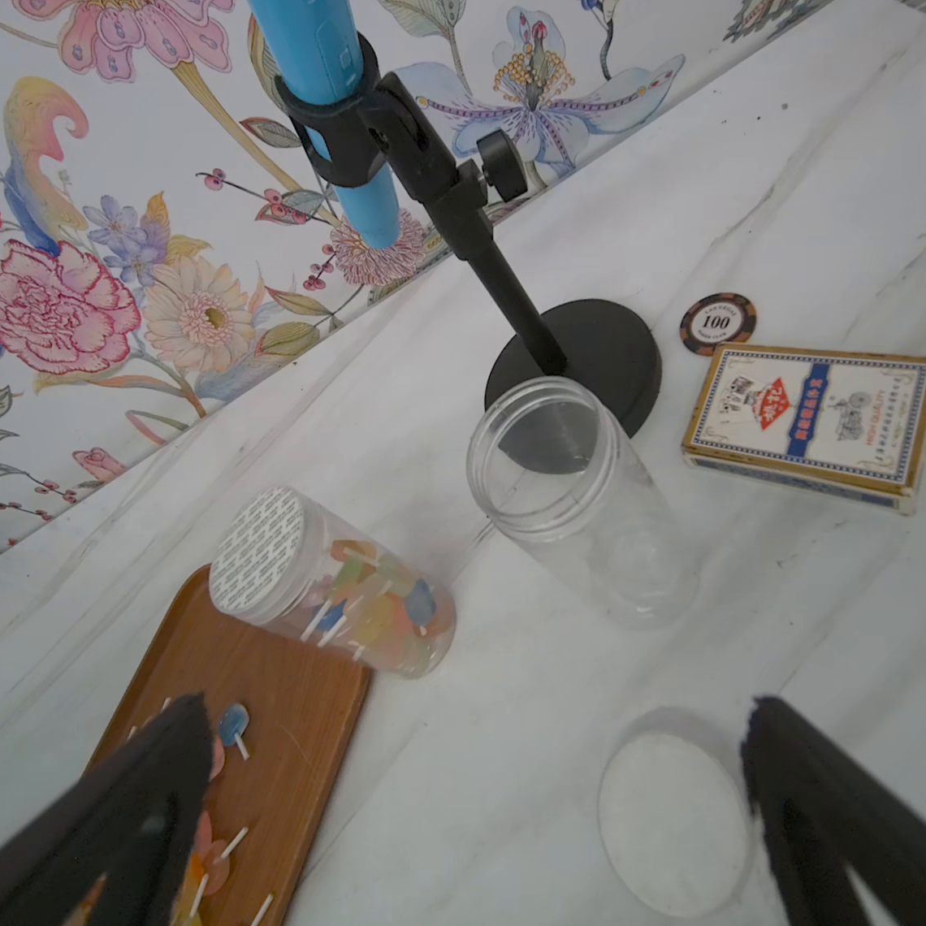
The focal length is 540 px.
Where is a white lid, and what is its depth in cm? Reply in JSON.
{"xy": [265, 534], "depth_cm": 23.1}
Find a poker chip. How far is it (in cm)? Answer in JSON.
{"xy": [720, 320], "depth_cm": 30.4}
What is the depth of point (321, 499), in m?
0.42
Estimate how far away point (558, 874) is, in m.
0.22
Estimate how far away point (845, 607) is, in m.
0.21
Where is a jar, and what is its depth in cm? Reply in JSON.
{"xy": [303, 577], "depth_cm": 22.0}
